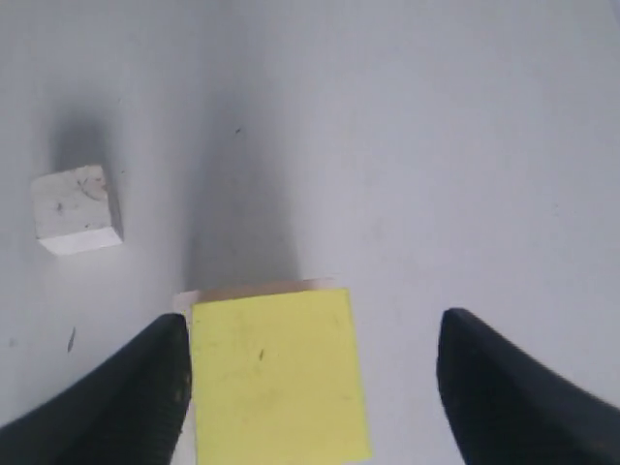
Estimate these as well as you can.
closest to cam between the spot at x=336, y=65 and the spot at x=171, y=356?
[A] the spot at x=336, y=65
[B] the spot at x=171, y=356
[B]
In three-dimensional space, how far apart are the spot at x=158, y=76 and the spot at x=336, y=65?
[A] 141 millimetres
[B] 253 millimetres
[A]
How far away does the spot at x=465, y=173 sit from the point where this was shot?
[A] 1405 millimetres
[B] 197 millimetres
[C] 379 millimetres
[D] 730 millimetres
[C]
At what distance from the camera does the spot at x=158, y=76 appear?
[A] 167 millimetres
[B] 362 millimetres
[B]
